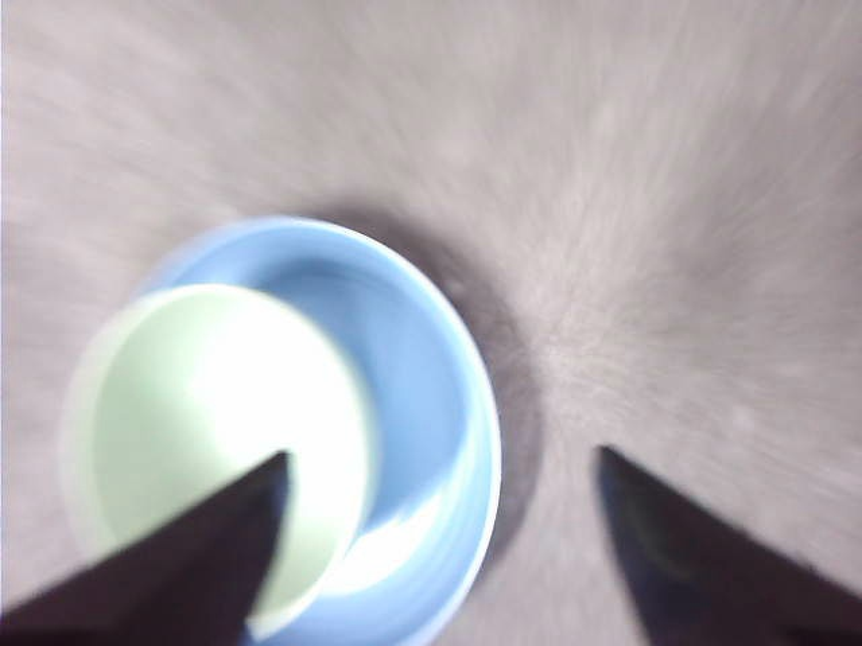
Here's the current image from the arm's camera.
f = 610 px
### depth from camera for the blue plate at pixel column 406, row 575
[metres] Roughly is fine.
0.27 m

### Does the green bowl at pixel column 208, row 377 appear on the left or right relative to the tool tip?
left

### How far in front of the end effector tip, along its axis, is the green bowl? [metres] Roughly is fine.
0.15 m

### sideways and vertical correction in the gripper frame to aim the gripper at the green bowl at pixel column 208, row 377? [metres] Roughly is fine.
0.11 m left; 0.05 m down

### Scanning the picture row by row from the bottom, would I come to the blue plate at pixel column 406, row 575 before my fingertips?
yes

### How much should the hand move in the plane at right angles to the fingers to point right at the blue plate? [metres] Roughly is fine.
0.02 m left; 0.13 m down

